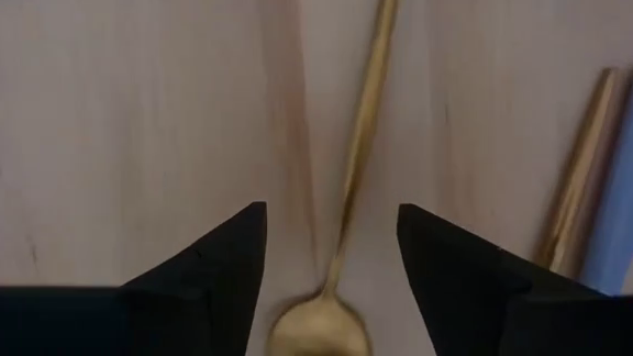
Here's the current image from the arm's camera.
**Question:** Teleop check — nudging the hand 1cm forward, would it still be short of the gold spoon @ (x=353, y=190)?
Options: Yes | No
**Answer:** Yes

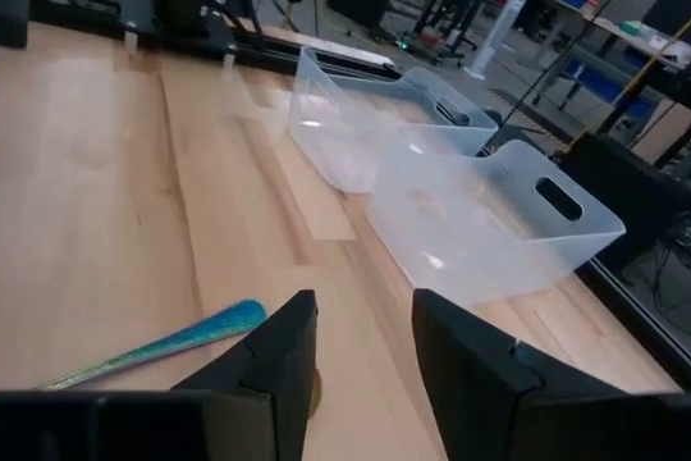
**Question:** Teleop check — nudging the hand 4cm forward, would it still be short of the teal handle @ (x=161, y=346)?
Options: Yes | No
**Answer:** Yes

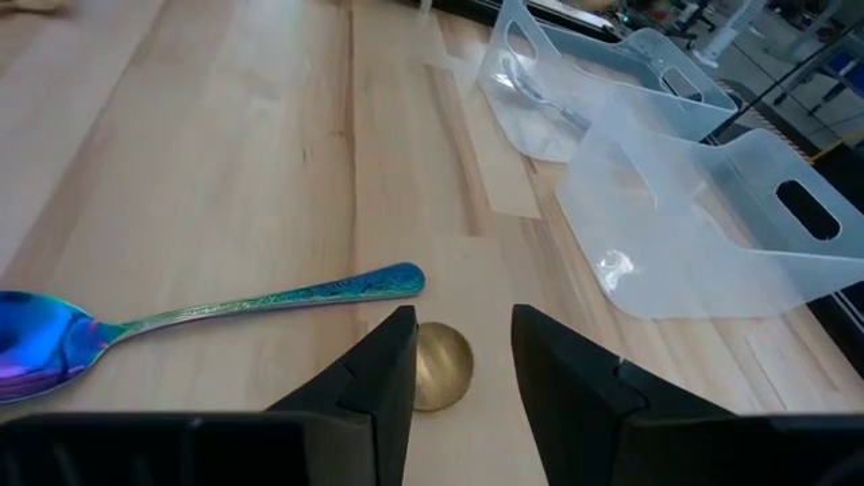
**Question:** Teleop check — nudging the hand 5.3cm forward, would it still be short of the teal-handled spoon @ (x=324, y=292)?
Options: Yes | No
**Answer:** Yes

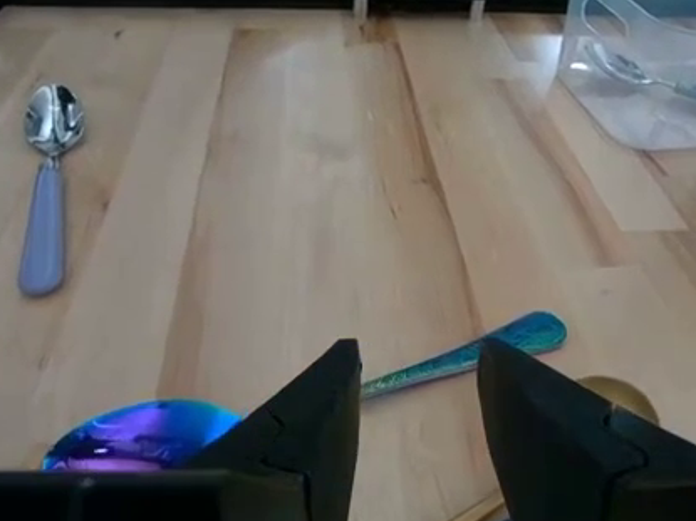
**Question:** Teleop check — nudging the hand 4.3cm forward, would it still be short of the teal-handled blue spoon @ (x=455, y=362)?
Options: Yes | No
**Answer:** Yes

